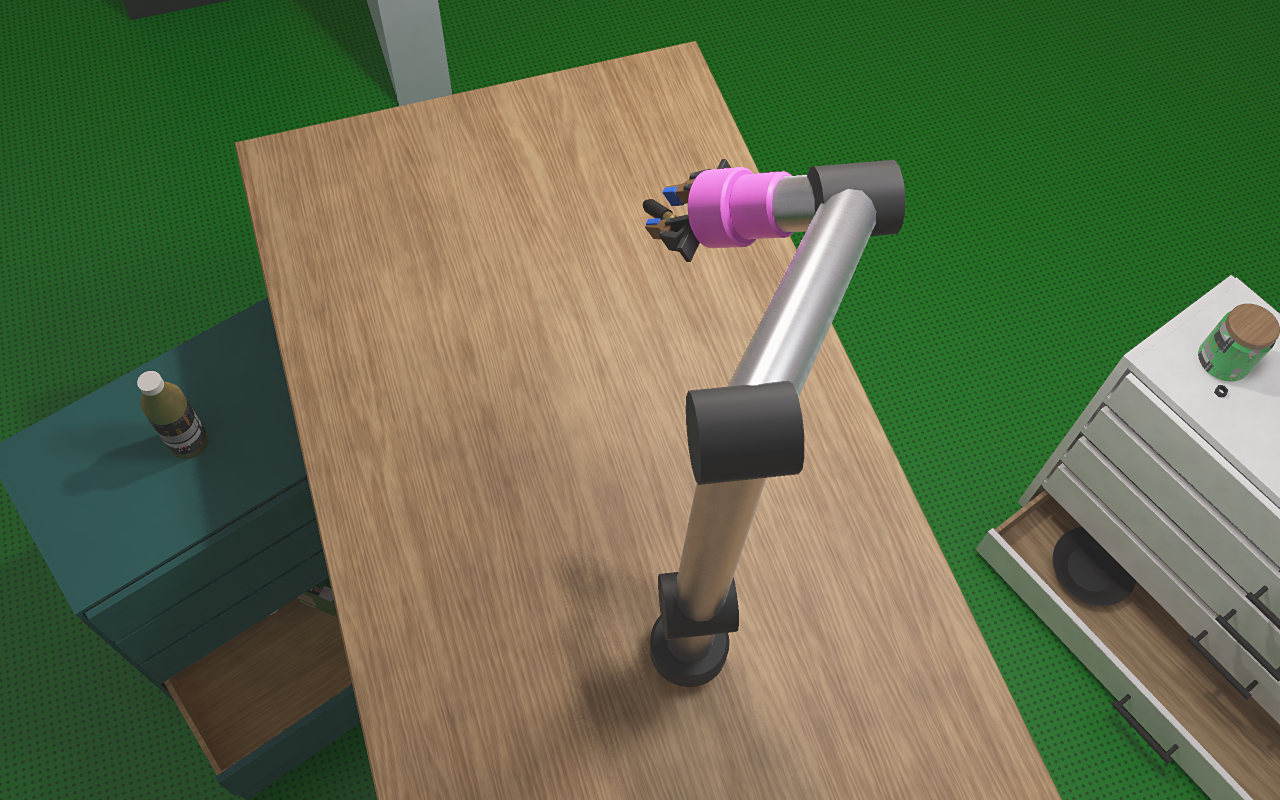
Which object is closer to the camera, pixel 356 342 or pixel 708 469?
pixel 708 469

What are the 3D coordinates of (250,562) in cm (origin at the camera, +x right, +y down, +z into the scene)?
(-56.6, 23.6, 174.8)

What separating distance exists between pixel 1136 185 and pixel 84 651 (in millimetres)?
2334

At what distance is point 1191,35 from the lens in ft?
9.539

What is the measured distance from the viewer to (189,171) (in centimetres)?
261.6

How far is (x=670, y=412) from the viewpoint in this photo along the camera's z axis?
4.922ft

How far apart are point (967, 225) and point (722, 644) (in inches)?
61.61

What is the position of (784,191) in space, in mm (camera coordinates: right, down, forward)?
(131, -189, 1089)

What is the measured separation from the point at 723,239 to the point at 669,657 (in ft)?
1.536

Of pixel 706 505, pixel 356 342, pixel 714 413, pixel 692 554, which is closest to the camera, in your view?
pixel 714 413

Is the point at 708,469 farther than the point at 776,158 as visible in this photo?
No

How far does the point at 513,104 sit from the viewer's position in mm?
1742

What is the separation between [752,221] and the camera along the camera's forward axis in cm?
110.9

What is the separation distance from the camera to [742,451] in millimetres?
819

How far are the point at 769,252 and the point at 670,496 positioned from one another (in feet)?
1.277

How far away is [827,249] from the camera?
3.191 feet

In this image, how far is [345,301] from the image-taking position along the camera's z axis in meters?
1.567

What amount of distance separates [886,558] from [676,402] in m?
0.319

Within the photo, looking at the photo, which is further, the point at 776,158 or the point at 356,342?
the point at 776,158

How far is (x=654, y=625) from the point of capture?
1.331m

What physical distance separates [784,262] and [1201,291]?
4.428 ft

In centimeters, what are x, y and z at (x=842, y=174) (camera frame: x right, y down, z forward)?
(17.6, -19.6, 104.4)

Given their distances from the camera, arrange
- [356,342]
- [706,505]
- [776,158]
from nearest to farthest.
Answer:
[706,505] → [356,342] → [776,158]
